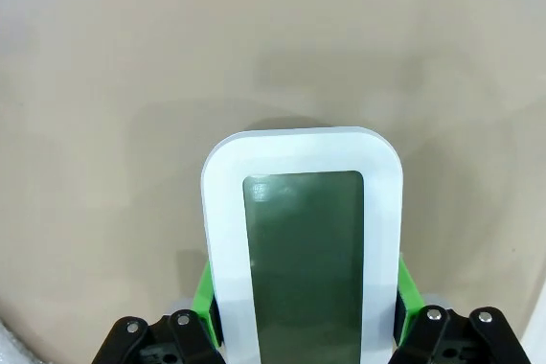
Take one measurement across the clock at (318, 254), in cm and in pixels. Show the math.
Physical size ~ 6.5 cm
Opposite edges: (209, 256), (398, 254)
Apparent size = sqrt((398 - 209)**2 + (256 - 254)**2) = 189 px
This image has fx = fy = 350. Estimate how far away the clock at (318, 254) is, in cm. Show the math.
Depth = focal length * physical size / apparent size = 350 * 6.5 / 189 = 12.0 cm
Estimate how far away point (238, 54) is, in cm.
15.3
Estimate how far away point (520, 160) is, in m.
0.17
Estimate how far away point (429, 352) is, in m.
0.08
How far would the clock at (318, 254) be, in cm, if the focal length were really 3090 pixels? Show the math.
Depth = focal length * physical size / apparent size = 3090 * 6.5 / 189 = 106.3 cm
